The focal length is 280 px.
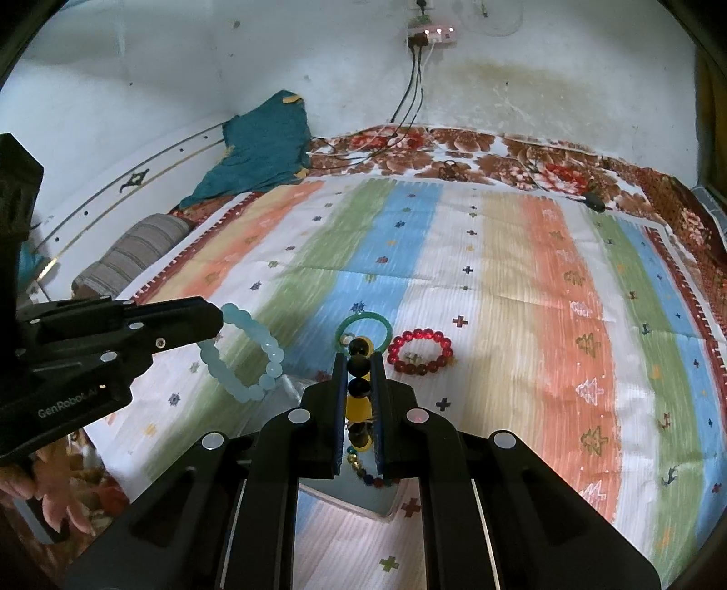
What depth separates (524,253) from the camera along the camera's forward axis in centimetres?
42.9

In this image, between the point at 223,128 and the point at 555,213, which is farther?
the point at 223,128

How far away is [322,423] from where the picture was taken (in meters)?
0.08

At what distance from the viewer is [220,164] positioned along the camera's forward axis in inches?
33.98

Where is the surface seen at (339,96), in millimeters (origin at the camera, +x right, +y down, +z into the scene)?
(-92, -783, 886)

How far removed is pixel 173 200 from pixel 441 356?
1.12m

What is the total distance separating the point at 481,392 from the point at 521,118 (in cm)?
92.7

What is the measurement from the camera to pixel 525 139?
721 millimetres

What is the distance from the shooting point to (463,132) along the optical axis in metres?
0.80

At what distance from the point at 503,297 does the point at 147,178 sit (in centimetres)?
119.6

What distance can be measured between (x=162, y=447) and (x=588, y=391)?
52.6 cm

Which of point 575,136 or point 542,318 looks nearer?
point 542,318

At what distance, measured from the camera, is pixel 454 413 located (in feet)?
0.86

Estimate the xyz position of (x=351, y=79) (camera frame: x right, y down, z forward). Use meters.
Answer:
(-0.043, -0.820, 0.819)

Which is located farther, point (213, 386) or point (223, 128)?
point (223, 128)

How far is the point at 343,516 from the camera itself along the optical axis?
19.5 centimetres

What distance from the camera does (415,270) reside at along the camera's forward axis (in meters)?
0.44

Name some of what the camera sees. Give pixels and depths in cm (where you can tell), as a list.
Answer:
- striped pillow (132,253): 55.8 cm
- multicoloured bead bracelet (363,472)
- shallow metal tray (363,494): 21.2 cm
